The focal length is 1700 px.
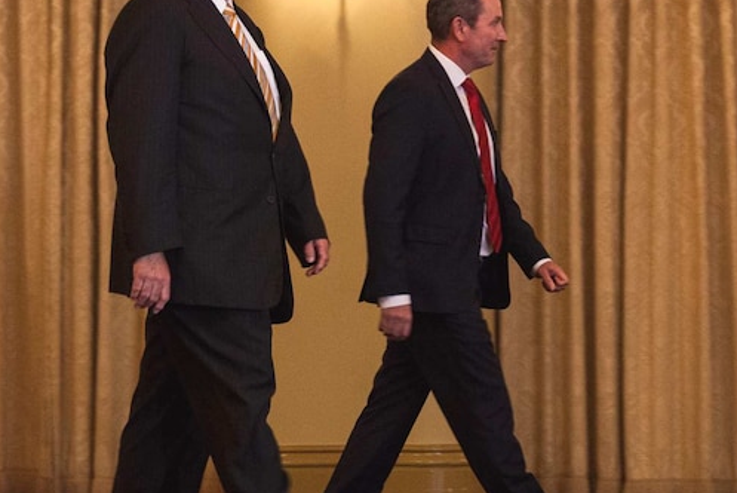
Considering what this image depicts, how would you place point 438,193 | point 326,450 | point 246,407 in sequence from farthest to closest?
point 326,450, point 438,193, point 246,407

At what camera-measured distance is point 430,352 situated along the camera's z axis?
14.1ft

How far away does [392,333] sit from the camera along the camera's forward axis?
164 inches

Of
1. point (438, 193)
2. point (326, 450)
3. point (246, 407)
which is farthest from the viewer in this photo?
point (326, 450)

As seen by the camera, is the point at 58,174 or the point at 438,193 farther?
the point at 58,174

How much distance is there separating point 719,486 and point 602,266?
87 centimetres

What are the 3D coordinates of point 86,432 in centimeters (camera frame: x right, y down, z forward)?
(-107, 71, 647)

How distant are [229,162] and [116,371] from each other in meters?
2.95

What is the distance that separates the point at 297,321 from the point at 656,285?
4.19 feet

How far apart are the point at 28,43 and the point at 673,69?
2.47 metres

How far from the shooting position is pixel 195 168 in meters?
3.67

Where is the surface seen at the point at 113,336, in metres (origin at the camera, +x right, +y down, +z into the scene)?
(-0.97, 0.34, 6.49)

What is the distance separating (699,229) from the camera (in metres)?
5.98

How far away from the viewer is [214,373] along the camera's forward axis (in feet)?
12.0

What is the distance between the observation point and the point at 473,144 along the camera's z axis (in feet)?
14.2

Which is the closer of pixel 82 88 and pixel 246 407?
pixel 246 407

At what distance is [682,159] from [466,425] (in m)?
2.17

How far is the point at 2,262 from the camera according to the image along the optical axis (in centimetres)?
661

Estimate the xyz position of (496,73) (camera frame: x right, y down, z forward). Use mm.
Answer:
(471, -638, 6273)

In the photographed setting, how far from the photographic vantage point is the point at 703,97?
6022 mm

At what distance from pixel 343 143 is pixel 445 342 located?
186 cm

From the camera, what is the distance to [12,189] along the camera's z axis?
6652mm

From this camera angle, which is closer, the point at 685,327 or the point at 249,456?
the point at 249,456
